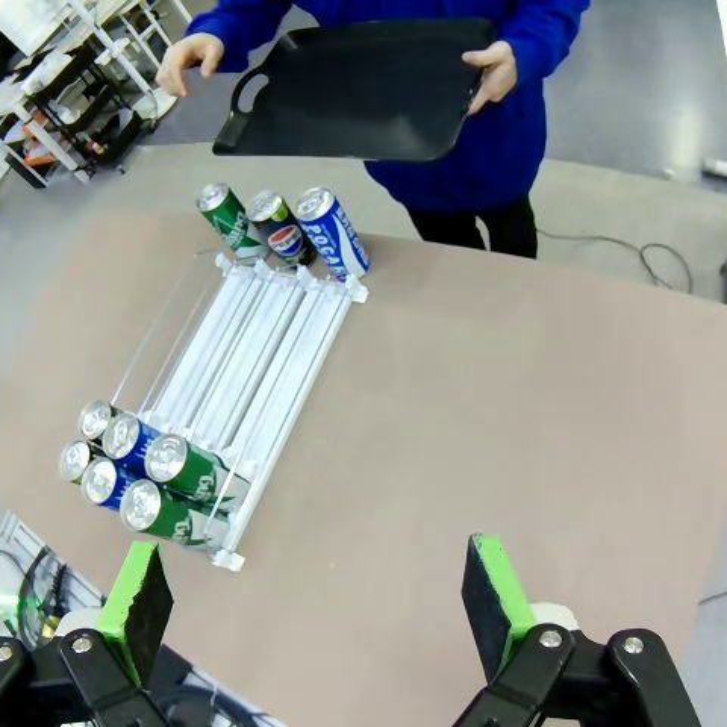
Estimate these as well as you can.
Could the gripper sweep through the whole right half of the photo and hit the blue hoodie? yes
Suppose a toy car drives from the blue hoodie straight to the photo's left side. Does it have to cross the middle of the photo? yes
